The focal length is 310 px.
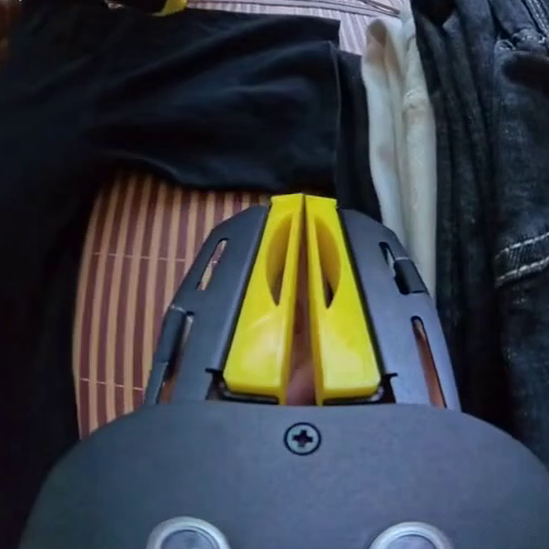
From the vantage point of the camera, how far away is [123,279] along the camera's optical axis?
215 mm

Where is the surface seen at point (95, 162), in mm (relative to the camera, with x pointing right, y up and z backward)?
(-147, 82, -216)

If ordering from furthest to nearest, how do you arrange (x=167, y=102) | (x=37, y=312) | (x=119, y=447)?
(x=167, y=102)
(x=37, y=312)
(x=119, y=447)

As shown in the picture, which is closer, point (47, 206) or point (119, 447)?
point (119, 447)

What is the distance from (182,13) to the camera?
26.4cm

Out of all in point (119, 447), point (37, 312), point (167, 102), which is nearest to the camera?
point (119, 447)

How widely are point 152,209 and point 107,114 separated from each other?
106 mm

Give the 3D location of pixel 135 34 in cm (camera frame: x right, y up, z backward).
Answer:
(-16.4, 25.3, -25.2)

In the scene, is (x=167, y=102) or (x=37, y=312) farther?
(x=167, y=102)

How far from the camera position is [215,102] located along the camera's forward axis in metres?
0.242

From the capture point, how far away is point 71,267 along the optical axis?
20.9cm

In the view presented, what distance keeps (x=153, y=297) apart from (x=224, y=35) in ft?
0.892

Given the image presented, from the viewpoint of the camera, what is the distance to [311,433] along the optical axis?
0.180ft

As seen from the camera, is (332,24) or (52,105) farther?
(332,24)

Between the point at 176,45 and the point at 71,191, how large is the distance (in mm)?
189

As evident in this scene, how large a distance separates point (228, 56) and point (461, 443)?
0.341 m

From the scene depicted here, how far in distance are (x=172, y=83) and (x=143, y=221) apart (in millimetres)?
141

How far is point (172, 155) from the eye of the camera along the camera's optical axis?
22.9 cm

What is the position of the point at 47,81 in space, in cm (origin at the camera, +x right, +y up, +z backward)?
(-25.2, 18.5, -23.4)

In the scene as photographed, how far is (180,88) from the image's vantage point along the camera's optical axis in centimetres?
24.7

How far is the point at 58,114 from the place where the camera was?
228 mm

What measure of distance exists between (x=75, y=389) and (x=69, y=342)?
34 millimetres

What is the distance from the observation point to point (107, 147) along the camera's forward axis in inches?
8.69
